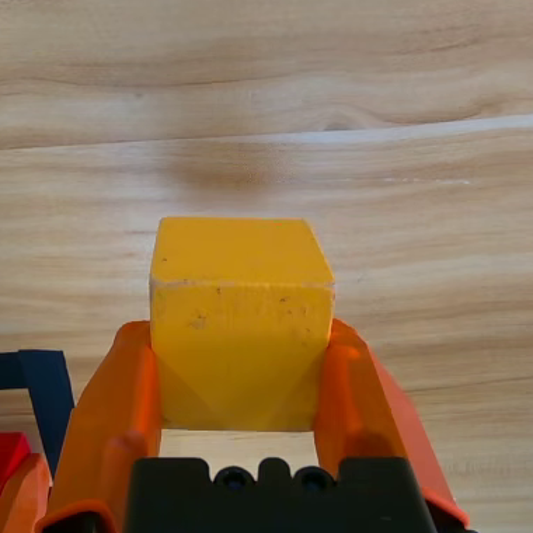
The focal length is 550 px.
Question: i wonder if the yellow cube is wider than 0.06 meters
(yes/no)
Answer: no

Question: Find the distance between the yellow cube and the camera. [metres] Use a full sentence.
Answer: The distance between the lens and the yellow cube is 0.121 meters.

